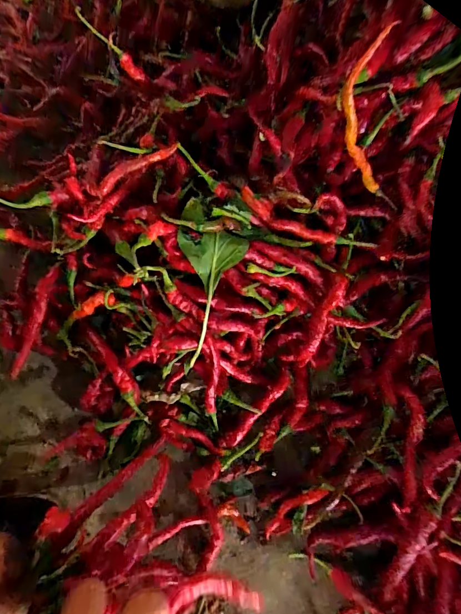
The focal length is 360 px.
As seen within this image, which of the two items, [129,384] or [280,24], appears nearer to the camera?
[129,384]

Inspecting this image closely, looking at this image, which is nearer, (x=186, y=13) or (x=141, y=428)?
(x=141, y=428)

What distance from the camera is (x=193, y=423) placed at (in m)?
0.36

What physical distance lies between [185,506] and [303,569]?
0.12 m

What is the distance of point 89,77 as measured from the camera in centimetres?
42.0

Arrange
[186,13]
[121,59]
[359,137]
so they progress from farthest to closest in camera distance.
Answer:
1. [186,13]
2. [121,59]
3. [359,137]

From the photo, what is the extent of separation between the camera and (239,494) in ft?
1.14

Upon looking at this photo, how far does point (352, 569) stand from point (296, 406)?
0.15 m

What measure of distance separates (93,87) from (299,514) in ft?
1.73

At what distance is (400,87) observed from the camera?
0.981ft

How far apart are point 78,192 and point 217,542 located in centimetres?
33.8

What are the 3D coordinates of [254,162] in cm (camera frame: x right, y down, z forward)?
(2.5, -14.7, 36.5)

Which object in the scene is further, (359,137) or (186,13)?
(186,13)

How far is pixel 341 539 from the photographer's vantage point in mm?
327

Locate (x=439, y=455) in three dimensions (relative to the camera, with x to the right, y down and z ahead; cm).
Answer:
(17.5, 12.4, 30.0)

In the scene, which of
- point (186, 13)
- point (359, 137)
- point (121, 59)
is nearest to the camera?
point (359, 137)

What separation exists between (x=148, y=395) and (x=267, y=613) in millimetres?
222

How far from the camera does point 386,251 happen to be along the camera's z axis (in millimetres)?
353

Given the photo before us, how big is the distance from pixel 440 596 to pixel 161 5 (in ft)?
2.21

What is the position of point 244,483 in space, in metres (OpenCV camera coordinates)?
(0.013, 0.170, 0.344)

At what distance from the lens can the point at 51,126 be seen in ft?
1.45

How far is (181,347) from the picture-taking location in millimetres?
314

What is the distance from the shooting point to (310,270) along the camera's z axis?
32.9cm
